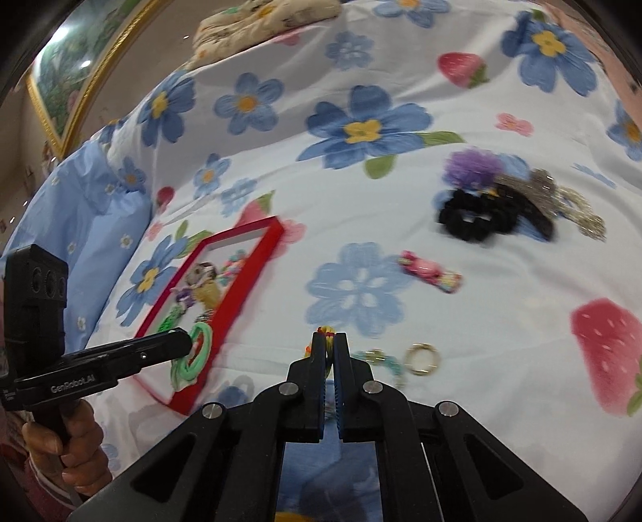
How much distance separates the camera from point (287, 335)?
That's 0.223 m.

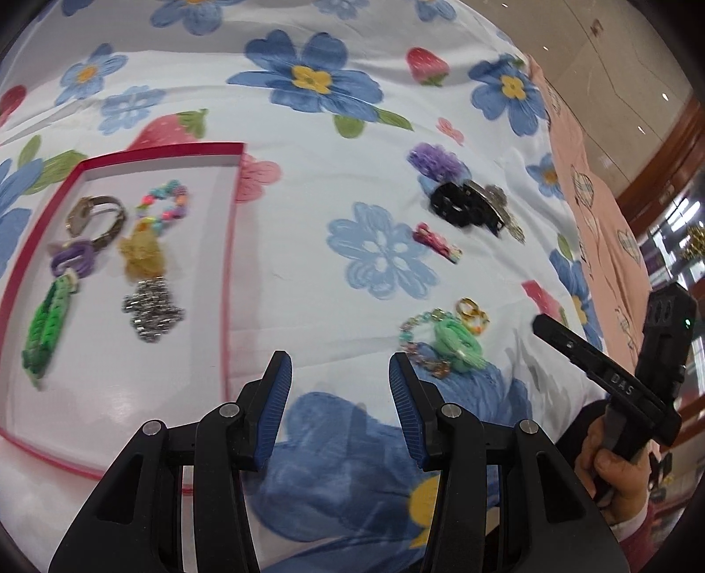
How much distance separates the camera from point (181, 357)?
That's 0.138 m.

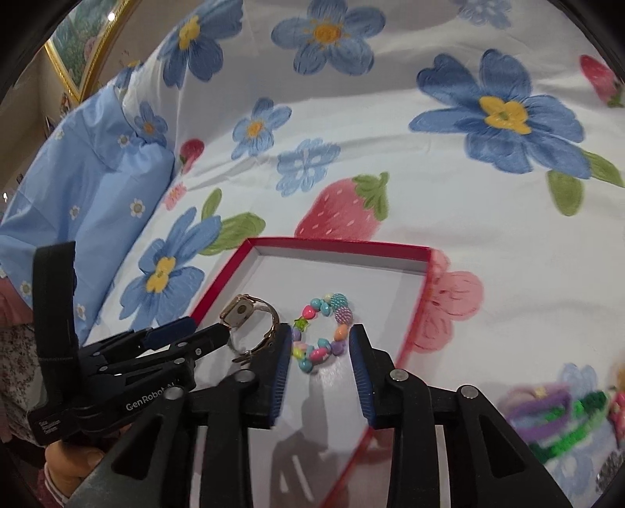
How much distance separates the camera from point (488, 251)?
That's 0.150 m.

